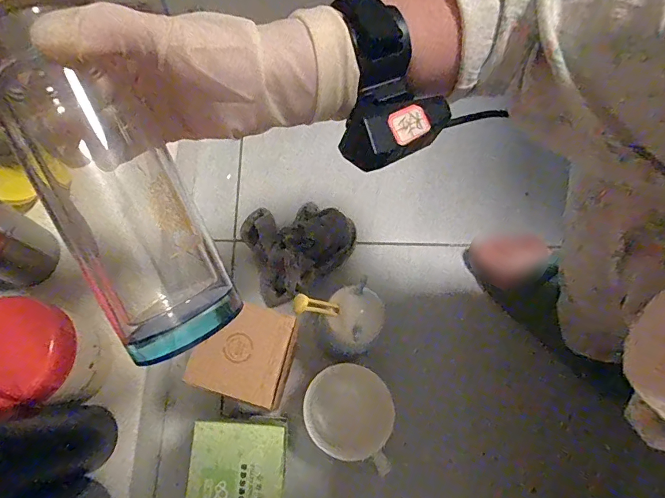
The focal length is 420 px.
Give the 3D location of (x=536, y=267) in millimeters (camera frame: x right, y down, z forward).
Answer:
(286, 26, 624)

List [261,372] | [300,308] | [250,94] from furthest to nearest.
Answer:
1. [300,308]
2. [261,372]
3. [250,94]

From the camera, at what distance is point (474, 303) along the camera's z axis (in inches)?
24.54

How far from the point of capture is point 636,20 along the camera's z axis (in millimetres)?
211

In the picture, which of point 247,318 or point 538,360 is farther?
point 538,360

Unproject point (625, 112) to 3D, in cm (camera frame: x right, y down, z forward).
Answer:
(14.3, -6.7, 22.0)

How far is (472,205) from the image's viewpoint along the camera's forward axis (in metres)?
0.629

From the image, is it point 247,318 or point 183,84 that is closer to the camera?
point 183,84

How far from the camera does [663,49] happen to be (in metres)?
0.197

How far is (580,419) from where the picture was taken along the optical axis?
55.3 cm

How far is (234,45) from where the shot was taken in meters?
0.207

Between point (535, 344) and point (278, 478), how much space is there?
1.343ft

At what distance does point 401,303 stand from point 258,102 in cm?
45.5

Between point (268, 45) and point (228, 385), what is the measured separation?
276 mm

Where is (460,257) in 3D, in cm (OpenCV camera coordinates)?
(18.3, 1.3, 63.0)

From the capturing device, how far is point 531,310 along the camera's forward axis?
609 mm

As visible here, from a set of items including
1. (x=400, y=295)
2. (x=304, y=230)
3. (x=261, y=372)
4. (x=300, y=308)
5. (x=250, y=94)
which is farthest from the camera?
(x=400, y=295)

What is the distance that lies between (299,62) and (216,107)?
5.1 centimetres

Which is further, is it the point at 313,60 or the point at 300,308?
the point at 300,308

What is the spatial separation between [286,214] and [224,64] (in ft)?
1.486

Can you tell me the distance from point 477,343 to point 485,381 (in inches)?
2.02

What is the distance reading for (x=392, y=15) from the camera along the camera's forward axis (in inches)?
9.78

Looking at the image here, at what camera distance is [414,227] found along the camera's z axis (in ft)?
2.180
